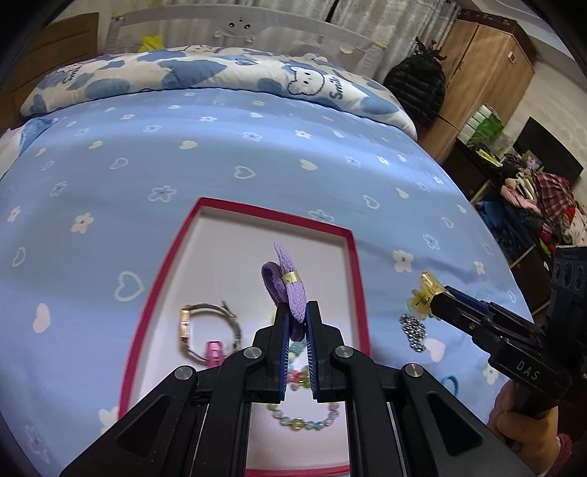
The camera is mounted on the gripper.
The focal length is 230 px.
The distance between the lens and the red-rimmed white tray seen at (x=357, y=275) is 26.5 cm.
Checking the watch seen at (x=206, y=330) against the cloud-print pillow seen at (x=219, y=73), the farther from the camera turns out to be the cloud-print pillow.
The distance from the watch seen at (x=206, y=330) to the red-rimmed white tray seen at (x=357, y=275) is 18.1 cm.
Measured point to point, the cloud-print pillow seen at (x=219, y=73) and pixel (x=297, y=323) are 89.8 cm apart.
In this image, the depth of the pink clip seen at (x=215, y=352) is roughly 17.3 cm.
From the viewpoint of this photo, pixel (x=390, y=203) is 44.5 cm away.
